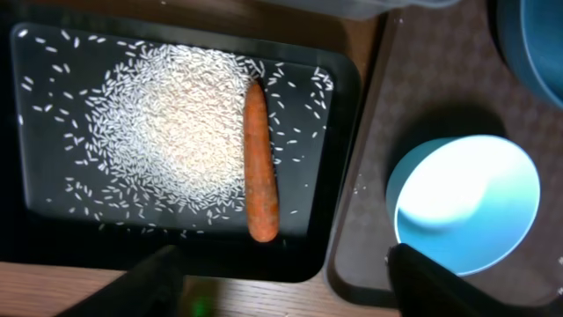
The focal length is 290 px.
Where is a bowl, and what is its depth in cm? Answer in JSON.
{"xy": [462, 195], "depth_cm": 26.7}
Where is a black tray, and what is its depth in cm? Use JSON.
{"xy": [46, 239], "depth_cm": 24.6}
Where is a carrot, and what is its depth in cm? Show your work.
Pixel: (262, 210)
Edge pixels: (253, 85), (265, 241)
Apparent span = sqrt((265 - 253)^2 + (241 - 85)^2) = 156 px
Real span: about 12.7 cm
Distance = focal length * real span / apparent span = 290 * 12.7 / 156 = 23.6 cm
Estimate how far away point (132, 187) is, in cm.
24.5
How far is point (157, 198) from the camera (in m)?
0.249
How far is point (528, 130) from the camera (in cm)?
26.0
